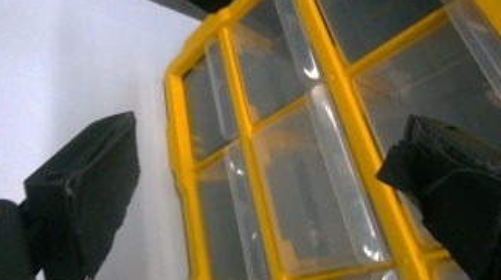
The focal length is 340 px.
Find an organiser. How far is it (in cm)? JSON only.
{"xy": [329, 239], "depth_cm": 22.3}
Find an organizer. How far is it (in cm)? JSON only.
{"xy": [379, 31], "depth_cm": 22.4}
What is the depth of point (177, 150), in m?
0.361
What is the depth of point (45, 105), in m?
0.312
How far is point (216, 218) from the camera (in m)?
0.315
